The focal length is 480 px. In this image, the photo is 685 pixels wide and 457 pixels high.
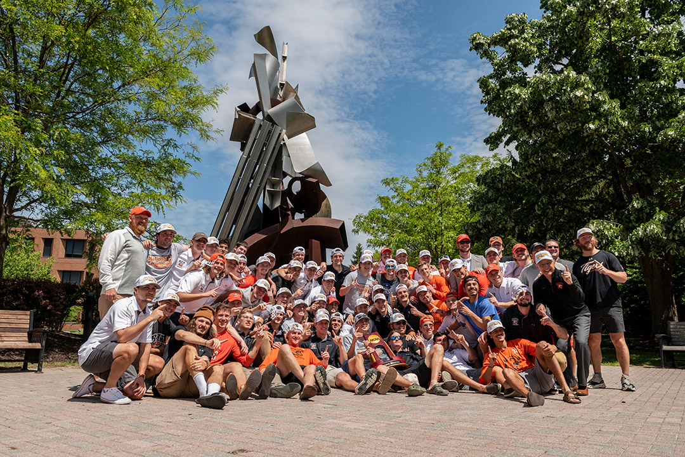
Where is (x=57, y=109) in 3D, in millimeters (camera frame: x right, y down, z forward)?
(-6459, -2694, 10938)

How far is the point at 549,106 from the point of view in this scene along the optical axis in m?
13.3

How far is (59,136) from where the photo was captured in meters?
10.5

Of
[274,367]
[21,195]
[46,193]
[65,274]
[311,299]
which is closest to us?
[274,367]

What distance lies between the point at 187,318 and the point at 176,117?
852 cm

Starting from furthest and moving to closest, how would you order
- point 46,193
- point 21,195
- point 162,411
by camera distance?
point 21,195 → point 46,193 → point 162,411

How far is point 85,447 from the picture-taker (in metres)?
3.14

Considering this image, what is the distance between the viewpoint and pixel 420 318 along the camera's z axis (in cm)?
735

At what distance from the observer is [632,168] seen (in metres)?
13.5

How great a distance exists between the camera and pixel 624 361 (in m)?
6.73

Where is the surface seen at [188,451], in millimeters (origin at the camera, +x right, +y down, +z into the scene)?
(-991, 1430, 3098)

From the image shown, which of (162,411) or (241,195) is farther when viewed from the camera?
(241,195)

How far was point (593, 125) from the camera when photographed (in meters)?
12.6

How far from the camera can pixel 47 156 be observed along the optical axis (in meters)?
10.1

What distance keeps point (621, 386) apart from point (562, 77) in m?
8.76

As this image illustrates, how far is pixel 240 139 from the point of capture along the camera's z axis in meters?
14.5

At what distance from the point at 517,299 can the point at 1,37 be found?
12197mm

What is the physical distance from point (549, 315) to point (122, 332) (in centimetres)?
510

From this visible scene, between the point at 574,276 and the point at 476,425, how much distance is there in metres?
3.03

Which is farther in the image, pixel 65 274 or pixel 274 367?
pixel 65 274

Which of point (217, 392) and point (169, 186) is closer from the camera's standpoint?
point (217, 392)

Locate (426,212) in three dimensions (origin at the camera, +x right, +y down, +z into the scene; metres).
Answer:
(4.14, -0.80, 23.78)

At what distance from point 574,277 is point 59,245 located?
168 feet
